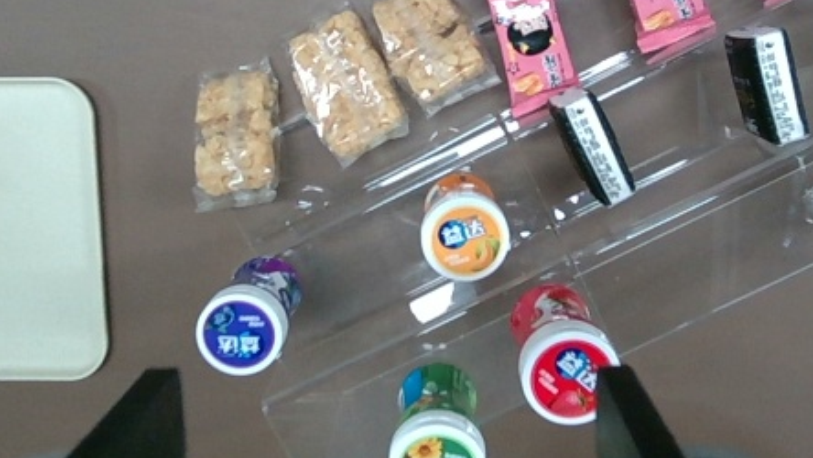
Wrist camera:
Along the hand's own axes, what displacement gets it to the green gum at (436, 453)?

0.7 cm right, then 15.0 cm down, then 21.1 cm forward

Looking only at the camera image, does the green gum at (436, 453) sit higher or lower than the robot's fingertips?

lower

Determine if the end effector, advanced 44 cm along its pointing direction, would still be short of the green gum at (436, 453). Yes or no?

no

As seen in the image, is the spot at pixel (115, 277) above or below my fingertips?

above

